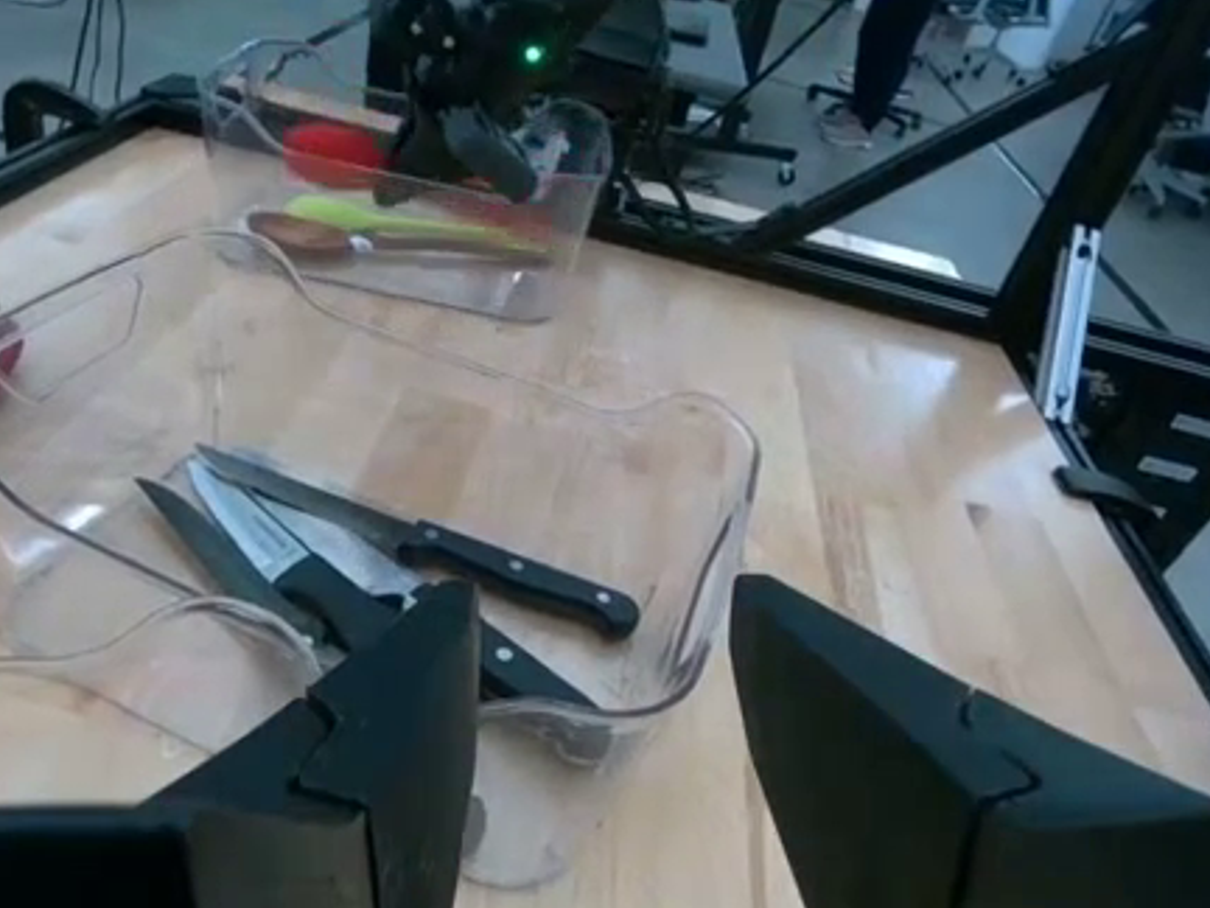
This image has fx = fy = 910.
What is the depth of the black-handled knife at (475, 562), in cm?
39.3
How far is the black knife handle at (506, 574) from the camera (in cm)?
37.2
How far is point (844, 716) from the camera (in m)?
0.076
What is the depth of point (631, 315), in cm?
62.3
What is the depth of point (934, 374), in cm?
63.9
